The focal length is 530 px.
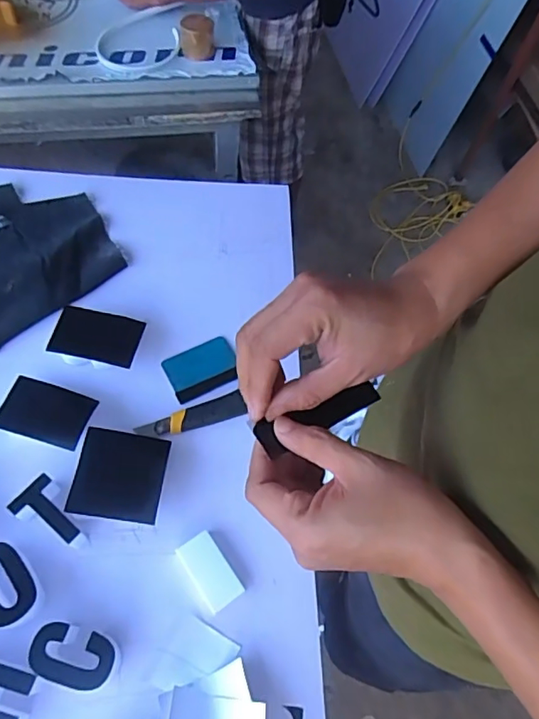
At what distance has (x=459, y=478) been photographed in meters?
0.341

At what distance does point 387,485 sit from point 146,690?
1.330 ft

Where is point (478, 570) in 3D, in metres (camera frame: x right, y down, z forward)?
(0.118, 0.118, 0.299)

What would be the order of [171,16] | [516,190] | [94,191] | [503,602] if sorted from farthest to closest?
[171,16]
[94,191]
[516,190]
[503,602]

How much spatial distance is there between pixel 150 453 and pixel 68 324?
0.204 m

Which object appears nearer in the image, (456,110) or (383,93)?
(456,110)

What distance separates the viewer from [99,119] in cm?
96.2

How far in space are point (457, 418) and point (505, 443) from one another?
3.6 cm

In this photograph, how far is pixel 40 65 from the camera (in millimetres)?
960

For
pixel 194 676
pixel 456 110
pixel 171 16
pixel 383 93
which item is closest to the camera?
pixel 194 676

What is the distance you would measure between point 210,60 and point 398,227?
105.9cm

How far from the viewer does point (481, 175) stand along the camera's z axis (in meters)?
1.998

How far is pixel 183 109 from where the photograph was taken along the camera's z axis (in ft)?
3.300

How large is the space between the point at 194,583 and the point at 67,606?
139mm

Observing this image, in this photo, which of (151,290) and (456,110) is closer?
(151,290)

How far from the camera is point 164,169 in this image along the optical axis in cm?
164.7

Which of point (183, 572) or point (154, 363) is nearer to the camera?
point (183, 572)

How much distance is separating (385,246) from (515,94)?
0.635 metres

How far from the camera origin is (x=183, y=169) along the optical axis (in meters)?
1.670

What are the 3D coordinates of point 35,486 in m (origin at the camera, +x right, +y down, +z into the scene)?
(-0.265, 0.144, 0.604)

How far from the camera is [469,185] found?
1.989 m

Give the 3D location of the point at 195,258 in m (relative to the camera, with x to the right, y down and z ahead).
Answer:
(-0.114, -0.156, 0.829)

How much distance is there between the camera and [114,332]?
2.313 ft
